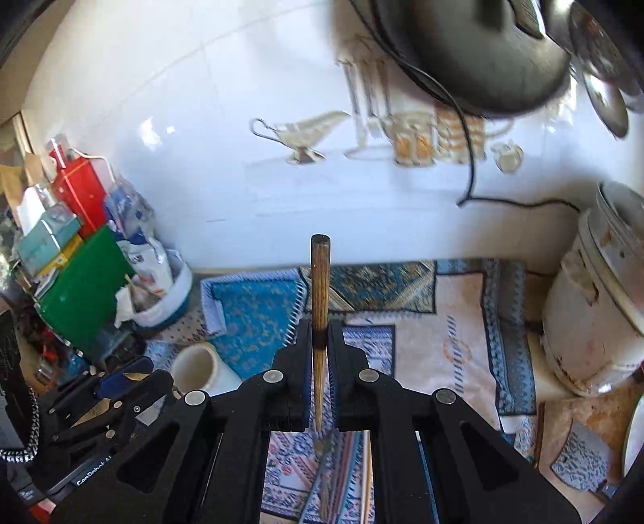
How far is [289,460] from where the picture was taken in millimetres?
269

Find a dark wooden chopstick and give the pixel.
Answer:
[320, 282]

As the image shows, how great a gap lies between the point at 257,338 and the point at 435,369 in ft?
1.016

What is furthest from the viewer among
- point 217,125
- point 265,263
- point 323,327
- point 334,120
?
point 265,263

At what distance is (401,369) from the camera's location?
33.5 centimetres

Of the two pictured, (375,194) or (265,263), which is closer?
(375,194)

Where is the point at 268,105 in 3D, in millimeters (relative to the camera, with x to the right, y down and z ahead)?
(-60, -206, 267)

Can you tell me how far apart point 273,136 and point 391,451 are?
1.126ft

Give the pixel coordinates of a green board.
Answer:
[81,290]

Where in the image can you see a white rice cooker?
(596, 306)

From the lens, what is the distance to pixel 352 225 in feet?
1.239

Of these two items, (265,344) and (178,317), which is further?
(178,317)

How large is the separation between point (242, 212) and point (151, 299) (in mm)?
298

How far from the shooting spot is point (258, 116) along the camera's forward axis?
281 mm

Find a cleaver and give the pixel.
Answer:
(580,452)

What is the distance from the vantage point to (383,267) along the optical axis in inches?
16.07

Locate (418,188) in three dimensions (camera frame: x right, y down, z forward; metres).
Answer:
(0.141, -0.106, 0.306)

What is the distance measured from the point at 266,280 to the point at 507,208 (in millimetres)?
452

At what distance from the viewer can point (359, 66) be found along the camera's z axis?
0.692 feet

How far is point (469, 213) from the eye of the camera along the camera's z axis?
30.8 cm

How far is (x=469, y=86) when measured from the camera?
0.150m
